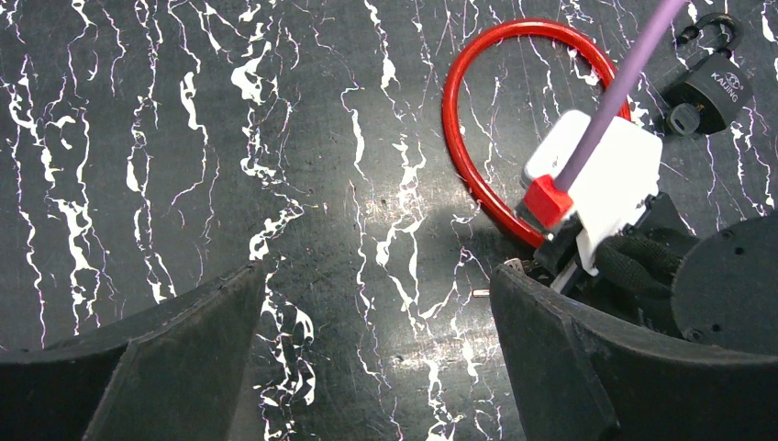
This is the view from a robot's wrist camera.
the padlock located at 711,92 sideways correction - 0.286 meters to the right
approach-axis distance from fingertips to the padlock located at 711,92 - 0.221 meters
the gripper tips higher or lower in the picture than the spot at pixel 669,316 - higher
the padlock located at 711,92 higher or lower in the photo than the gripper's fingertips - higher
